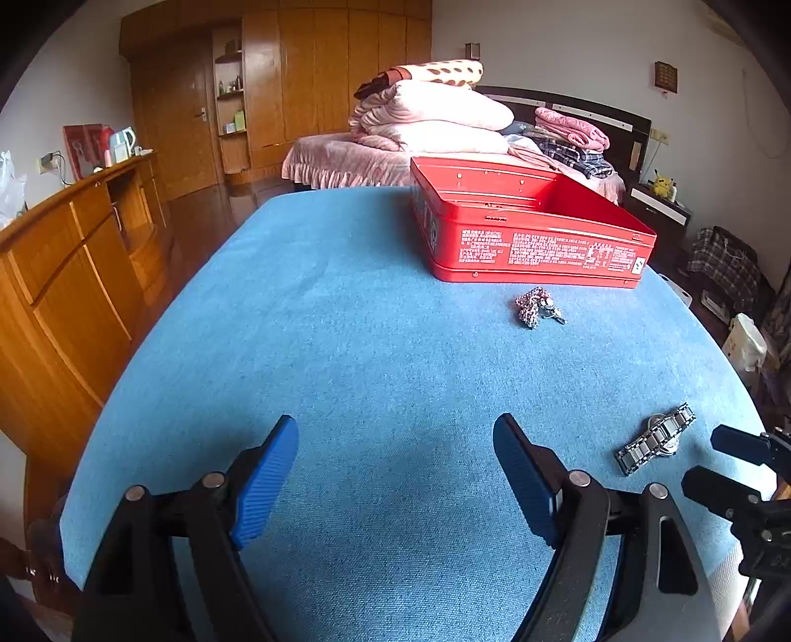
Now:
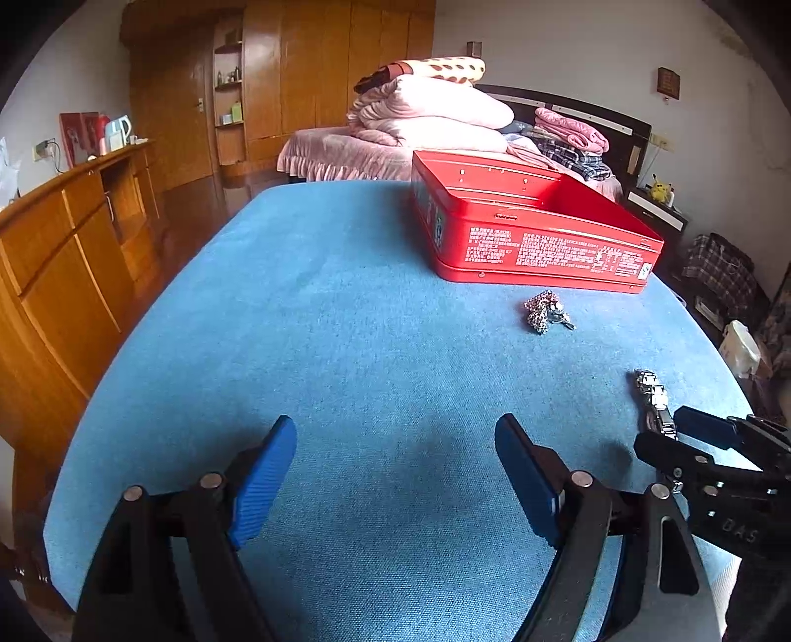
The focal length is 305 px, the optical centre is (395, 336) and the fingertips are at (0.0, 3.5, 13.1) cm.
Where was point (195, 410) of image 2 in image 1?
[205, 406]
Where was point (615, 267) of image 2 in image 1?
[608, 262]
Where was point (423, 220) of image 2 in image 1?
[420, 223]
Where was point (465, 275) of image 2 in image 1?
[459, 275]
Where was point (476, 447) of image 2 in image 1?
[466, 432]
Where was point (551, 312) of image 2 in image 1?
[542, 308]
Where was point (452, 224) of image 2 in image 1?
[444, 227]
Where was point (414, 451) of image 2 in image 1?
[407, 437]
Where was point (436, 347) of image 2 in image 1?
[430, 343]
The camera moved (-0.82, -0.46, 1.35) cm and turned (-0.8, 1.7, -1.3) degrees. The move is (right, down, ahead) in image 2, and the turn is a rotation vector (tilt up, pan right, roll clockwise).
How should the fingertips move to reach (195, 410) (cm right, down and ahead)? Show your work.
In image 1: (205, 406)
Lens distortion: too large to triangulate
Depth by eye ≈ 13.7 cm
Right of the camera ≈ -11.0 cm
Down from the camera ≈ 4.0 cm
From the fingertips = (right, down, depth) - fingertips = (-11.0, 4.0, 13.7) - (0.0, 3.5, 13.1) = (-11.0, 0.5, 0.6) cm
If I closed now, would that point be between the fingertips? no
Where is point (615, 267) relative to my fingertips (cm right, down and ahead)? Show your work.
In image 1: (608, 262)
Lens distortion: too large to triangulate
Depth by eye ≈ 23.0 cm
Right of the camera ≈ 21.1 cm
Down from the camera ≈ -6.6 cm
From the fingertips = (right, down, depth) - fingertips = (21.1, -6.6, 23.0) - (0.0, 3.5, 13.1) = (21.1, -10.1, 9.9) cm
If I closed now, would that point be between the fingertips? no
